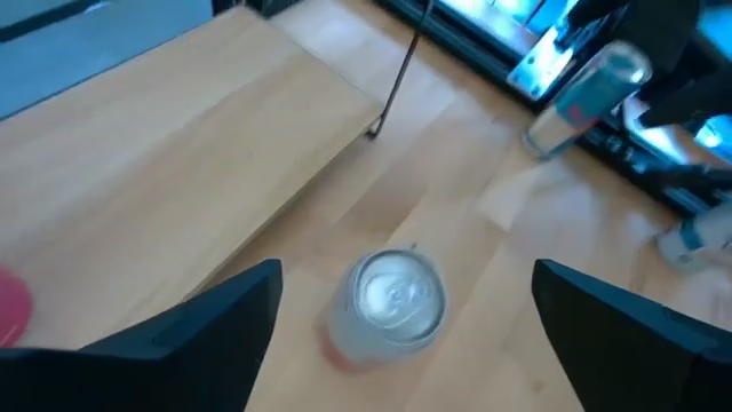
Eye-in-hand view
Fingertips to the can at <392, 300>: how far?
9.5 centimetres

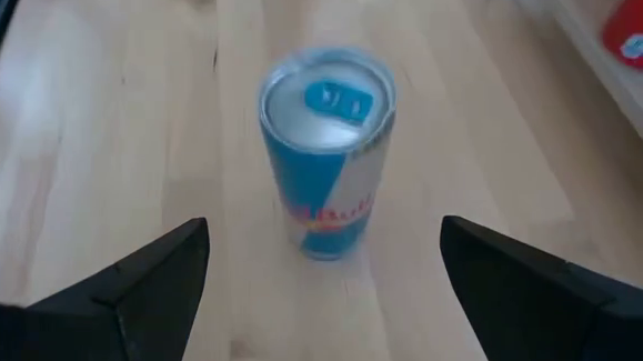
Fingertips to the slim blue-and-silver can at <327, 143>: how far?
4.0 centimetres

